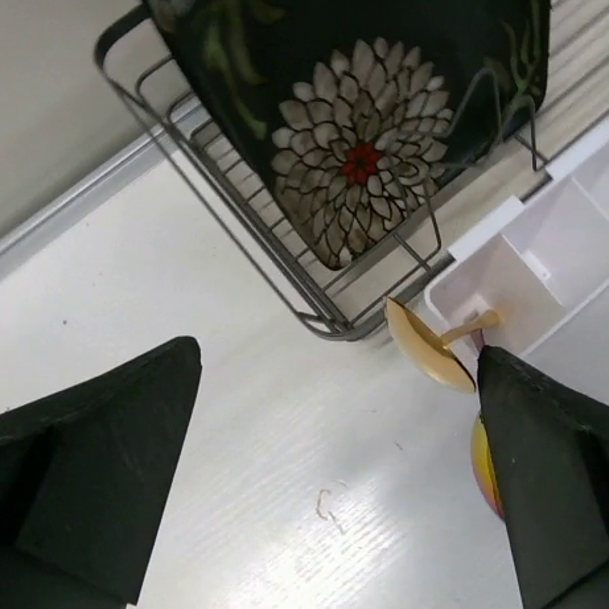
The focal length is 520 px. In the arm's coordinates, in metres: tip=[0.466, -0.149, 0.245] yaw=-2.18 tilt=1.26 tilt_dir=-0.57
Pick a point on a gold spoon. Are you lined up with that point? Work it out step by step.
Gold spoon: pixel (426, 349)
Where the gripper would land if lowered straight down: (390, 439)
Error right in the image ≈ 0.025 m
Error up in the image ≈ 0.004 m
Image right, in the arm's axes = (cos(yaw), sin(yaw)) = (cos(-2.18), sin(-2.18)) = (-0.572, -0.820)
Image up, in the arm's axes = (-sin(yaw), cos(yaw)) = (0.820, -0.572)
Move = error right × image right + error up × image up = 0.025 × (-0.572, -0.820) + 0.004 × (0.820, -0.572) = (-0.011, -0.023) m
Target = tip + move = (0.466, -0.149) + (-0.011, -0.023) = (0.455, -0.172) m
Distance to move = √((-0.011)² + (-0.023)²) = 0.025 m
Lined up (within 0.02 m)? 0.025 ≥ 0.02, so no
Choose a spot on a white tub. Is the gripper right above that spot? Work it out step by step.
White tub: pixel (591, 221)
Where the gripper would land if lowered straight down: (390, 439)
Error right in the image ≈ 0.106 m
Error up in the image ≈ 0.085 m
Image right, in the arm's axes = (cos(yaw), sin(yaw)) = (cos(-2.18), sin(-2.18)) = (-0.572, -0.820)
Image up, in the arm's axes = (-sin(yaw), cos(yaw)) = (0.820, -0.572)
Move = error right × image right + error up × image up = 0.106 × (-0.572, -0.820) + 0.085 × (0.820, -0.572) = (0.009, -0.136) m
Target = tip + move = (0.466, -0.149) + (0.009, -0.136) = (0.475, -0.285) m
Distance to move = √(0.009² + (-0.136)²) = 0.136 m
Lined up (within 0.02 m)? 0.136 ≥ 0.02, so no
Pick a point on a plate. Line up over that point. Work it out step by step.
Plate: pixel (357, 122)
Where the gripper would land if lowered straight down: (390, 439)
Error right in the image ≈ -0.006 m
Error up in the image ≈ 0.155 m
Image right, in the arm's axes = (cos(yaw), sin(yaw)) = (cos(-2.18), sin(-2.18)) = (-0.572, -0.820)
Image up, in the arm's axes = (-sin(yaw), cos(yaw)) = (0.820, -0.572)
Move = error right × image right + error up × image up = -0.006 × (-0.572, -0.820) + 0.155 × (0.820, -0.572) = (0.131, -0.084) m
Target = tip + move = (0.466, -0.149) + (0.131, -0.084) = (0.597, -0.233) m
Distance to move = √(0.131² + (-0.084)²) = 0.156 m
Lined up before the move (within 0.02 m)? 0.156 ≥ 0.02, so no
